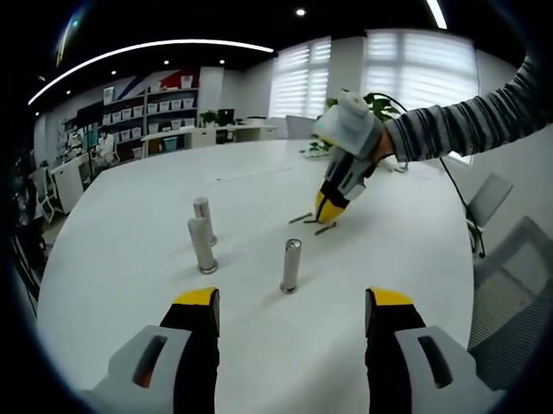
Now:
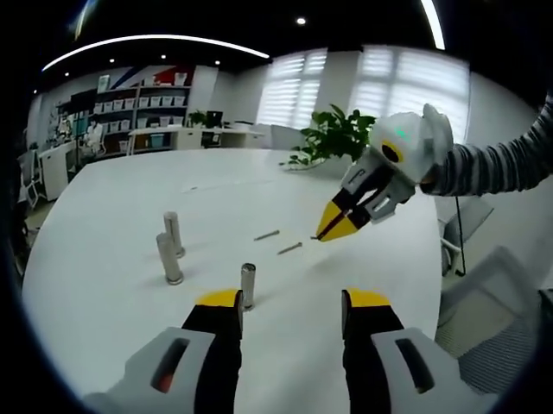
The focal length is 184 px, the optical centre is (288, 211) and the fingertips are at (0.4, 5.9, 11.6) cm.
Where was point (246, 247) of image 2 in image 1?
[282, 230]
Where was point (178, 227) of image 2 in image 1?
[209, 213]
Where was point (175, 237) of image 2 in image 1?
[207, 224]
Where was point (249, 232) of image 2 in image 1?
[281, 216]
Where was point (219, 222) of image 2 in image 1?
[250, 209]
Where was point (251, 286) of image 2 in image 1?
[295, 265]
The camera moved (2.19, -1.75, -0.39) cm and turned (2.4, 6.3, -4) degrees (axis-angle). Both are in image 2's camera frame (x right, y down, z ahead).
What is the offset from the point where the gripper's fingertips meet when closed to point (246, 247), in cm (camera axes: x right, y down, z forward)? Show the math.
Same point in image 1: (282, 230)
Lens distortion: small
Corrected for the turn = (282, 230) rotated by (-2.4, -6.3, 4) degrees = (260, 237)
Disparity in x = 260 - 246 = 14 px
Pixels from centre = 260 - 288 = -28 px
Depth = (focal length * move right - pixels from centre * move ahead) / disparity = (184 * 2.19 - (-28) * (-0.39)) / 14 = (402.96 - 10.92) / 14 = 392.04 / 14 = 28.0 cm
Right of the camera ≈ -6.6 cm
Down from the camera ≈ 5.7 cm
Offset = (right, down, depth) - fingertips = (-6.6, 5.7, 28.0) - (0.4, 5.9, 11.6) = (-7.0, -0.2, 16.4) cm
Between the fingers? no
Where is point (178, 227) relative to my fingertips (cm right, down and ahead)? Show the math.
Same point in image 1: (209, 213)
Lens distortion: too large to triangulate
Estimated depth ≈ 21.4 cm
Right of the camera ≈ -14.8 cm
Down from the camera ≈ 2.2 cm
Offset = (right, down, depth) - fingertips = (-14.8, 2.2, 21.4) - (0.4, 5.9, 11.6) = (-15.2, -3.7, 9.8) cm
Between the fingers? no
